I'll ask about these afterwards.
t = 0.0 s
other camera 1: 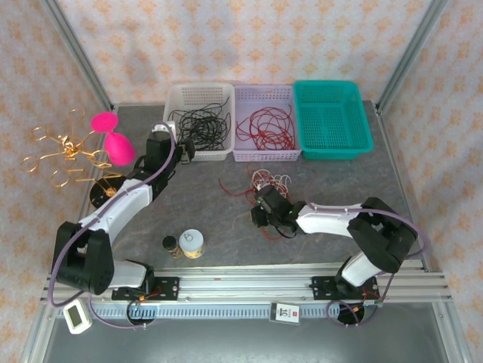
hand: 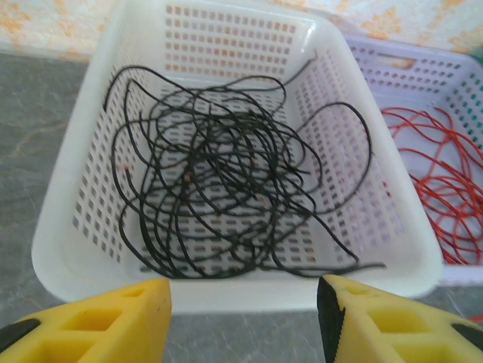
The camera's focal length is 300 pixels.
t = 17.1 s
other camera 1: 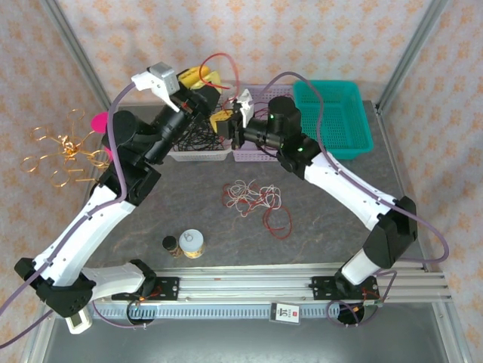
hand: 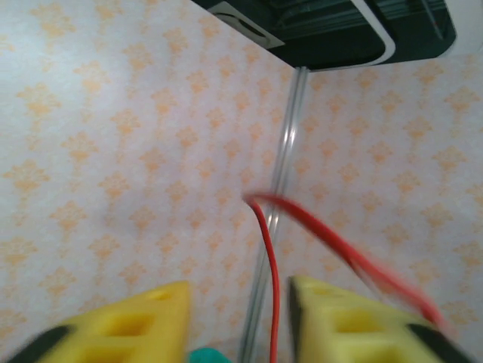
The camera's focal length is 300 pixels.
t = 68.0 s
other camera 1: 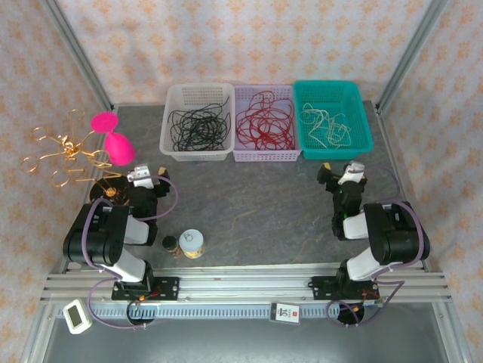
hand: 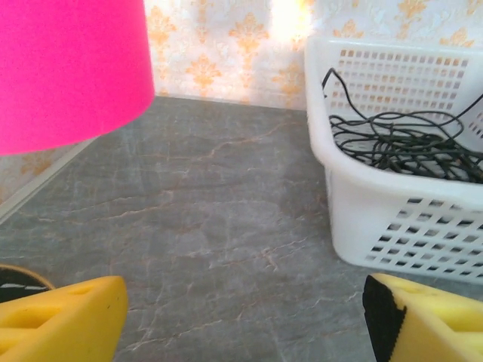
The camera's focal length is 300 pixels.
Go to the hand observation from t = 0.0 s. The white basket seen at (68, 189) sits 7in from the camera.
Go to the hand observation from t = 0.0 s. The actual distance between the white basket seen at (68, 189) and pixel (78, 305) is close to 5in.
